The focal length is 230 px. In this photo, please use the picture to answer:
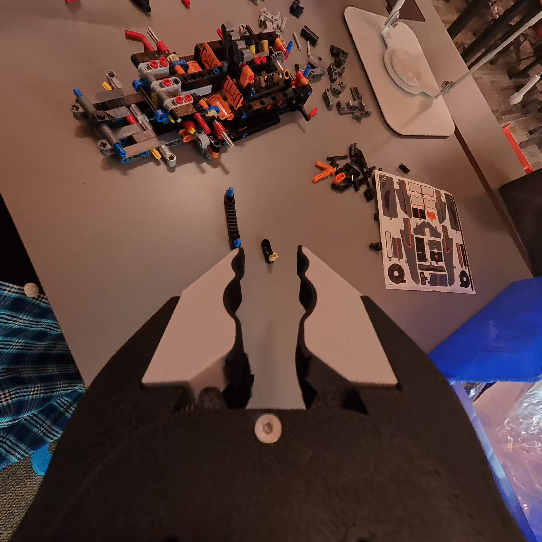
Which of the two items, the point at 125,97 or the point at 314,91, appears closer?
the point at 125,97

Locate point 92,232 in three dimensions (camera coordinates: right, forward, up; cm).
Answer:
(-13.2, 16.9, 2.9)

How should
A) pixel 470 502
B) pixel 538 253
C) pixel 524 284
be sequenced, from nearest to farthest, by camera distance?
1. pixel 470 502
2. pixel 524 284
3. pixel 538 253

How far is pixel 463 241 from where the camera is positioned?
32.8cm

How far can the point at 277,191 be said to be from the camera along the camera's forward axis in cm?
23.6

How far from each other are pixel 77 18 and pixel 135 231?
202 millimetres

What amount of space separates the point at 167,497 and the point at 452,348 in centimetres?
29.6

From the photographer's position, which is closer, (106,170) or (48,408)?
(106,170)

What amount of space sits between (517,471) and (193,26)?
1.731ft

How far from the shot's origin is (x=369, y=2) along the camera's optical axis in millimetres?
385

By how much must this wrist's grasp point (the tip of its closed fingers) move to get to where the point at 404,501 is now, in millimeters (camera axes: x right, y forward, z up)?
(23, -112, -56)

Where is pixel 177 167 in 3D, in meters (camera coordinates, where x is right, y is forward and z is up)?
(-0.083, 0.203, 0.092)

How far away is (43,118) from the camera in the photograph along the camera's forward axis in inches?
6.84

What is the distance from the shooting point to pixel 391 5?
0.413m

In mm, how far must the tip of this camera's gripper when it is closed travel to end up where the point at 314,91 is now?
260

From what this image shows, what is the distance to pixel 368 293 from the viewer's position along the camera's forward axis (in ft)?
0.816

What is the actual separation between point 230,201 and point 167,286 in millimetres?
92

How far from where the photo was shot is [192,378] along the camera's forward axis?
6.3 cm

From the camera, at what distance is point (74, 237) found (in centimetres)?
16.4

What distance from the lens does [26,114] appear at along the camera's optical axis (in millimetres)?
170

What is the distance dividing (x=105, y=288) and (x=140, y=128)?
13.4 cm

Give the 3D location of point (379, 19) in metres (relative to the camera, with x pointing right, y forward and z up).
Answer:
(0.180, 0.378, 0.418)

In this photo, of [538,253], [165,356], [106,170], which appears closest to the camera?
[165,356]

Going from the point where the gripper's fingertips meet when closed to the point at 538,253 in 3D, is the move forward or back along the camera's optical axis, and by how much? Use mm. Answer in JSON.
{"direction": "forward", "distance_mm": 224}

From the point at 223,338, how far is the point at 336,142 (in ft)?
0.964

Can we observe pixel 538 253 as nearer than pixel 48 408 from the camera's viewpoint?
No

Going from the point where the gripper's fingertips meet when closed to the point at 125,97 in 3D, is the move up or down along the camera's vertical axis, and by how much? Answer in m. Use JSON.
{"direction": "up", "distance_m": 0.130}
